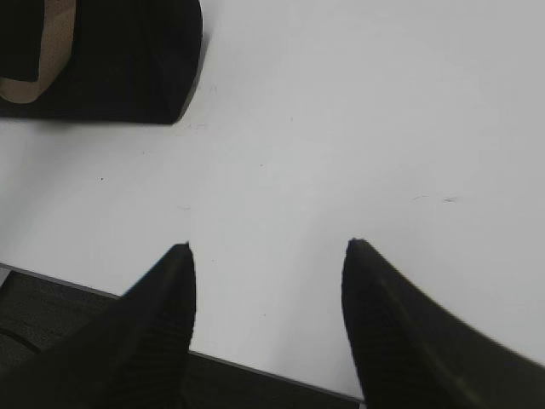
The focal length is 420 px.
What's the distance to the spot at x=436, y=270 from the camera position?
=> 33.5 centimeters
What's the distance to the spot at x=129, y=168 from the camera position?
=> 39.6 centimeters
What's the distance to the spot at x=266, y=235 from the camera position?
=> 35.3 centimeters
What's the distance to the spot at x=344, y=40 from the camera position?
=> 49.0 centimeters
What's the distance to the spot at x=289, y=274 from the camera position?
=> 33.5 centimeters
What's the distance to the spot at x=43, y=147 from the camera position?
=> 41.2 centimeters
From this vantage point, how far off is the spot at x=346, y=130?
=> 41.5 centimeters
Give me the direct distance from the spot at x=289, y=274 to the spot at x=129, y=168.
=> 18.3 centimeters
